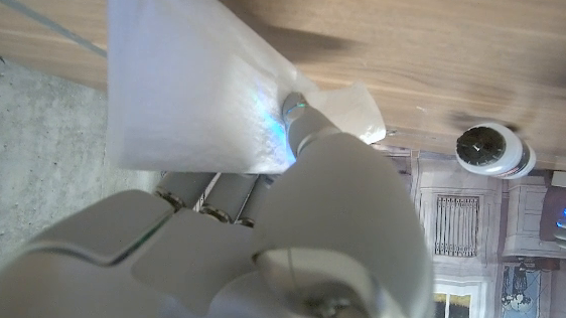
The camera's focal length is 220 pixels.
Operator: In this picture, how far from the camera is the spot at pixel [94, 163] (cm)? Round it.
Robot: 54 cm
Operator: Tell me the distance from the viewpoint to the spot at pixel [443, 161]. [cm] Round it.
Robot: 74 cm
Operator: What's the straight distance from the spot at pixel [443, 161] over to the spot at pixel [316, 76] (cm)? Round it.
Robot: 72 cm
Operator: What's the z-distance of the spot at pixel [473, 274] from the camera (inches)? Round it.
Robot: 28 in
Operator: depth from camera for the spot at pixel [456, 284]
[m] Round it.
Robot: 0.72 m
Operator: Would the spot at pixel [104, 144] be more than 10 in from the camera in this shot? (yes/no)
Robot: yes
